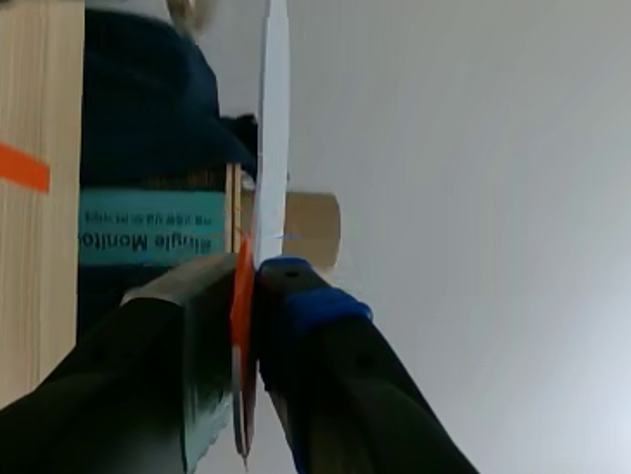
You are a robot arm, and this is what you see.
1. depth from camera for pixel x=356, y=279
approx. 1.23 metres
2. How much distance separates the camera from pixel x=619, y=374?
approx. 1.37 metres
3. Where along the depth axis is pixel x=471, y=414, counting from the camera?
approx. 1.49 metres
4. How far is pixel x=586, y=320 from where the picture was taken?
approx. 1.27 metres
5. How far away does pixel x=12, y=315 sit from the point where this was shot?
approx. 0.39 metres
